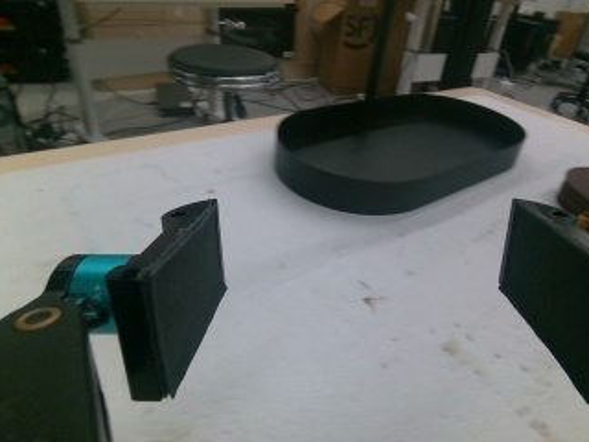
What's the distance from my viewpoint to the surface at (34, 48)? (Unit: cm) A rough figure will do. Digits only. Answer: 220
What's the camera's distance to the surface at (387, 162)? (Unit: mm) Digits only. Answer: 385
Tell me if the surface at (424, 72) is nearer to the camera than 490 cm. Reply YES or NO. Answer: YES
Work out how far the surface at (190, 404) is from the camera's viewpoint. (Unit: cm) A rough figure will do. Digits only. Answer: 18
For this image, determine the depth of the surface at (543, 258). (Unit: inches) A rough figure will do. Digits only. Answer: 3
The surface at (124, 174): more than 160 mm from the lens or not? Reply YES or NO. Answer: YES
